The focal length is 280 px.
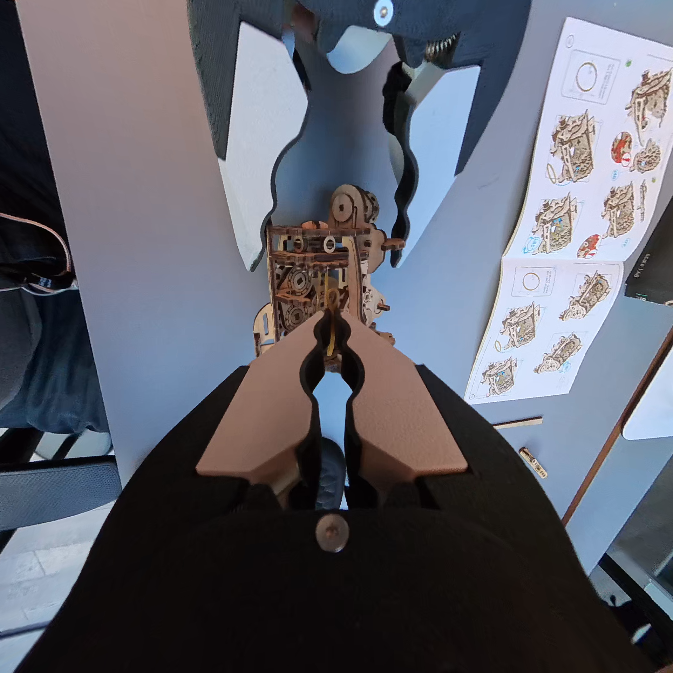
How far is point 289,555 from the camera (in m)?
0.047

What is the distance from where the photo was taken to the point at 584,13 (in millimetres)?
186

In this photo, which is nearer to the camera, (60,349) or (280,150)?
(280,150)

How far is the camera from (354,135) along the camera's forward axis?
0.182 m

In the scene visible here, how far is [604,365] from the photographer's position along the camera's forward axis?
12.99 inches

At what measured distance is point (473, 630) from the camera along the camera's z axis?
1.57 inches

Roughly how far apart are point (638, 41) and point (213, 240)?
0.330 meters

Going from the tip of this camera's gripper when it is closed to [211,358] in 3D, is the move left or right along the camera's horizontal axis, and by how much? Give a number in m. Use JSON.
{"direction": "left", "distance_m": 0.094}

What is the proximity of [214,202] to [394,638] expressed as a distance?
8.11 inches

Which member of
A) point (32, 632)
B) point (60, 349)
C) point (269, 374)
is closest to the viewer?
point (269, 374)

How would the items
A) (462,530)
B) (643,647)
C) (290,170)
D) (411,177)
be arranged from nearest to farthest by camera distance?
(462,530) → (411,177) → (290,170) → (643,647)

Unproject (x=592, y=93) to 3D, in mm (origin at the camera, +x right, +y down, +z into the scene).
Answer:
(187, -178, 206)

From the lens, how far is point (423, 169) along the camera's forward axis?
12.8 cm

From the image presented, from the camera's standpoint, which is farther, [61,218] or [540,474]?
[540,474]

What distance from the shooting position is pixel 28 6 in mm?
131

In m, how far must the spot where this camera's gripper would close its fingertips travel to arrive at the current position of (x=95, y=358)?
0.173

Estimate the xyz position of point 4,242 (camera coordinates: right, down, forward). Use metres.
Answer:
(-0.281, -0.080, 0.239)

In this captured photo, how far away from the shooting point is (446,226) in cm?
22.0

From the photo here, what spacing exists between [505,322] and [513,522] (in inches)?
9.78

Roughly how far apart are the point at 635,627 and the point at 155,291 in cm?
323.3

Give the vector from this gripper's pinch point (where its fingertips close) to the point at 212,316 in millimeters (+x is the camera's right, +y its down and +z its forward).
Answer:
(-88, -1, 51)

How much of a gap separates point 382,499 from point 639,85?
0.345 metres

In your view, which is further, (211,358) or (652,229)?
(652,229)

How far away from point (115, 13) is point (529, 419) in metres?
0.468

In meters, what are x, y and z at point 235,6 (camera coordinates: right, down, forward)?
(-0.029, -0.093, 0.080)

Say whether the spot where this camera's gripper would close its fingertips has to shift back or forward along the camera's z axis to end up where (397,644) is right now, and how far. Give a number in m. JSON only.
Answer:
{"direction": "back", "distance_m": 0.114}

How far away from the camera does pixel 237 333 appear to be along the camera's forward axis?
0.699 ft
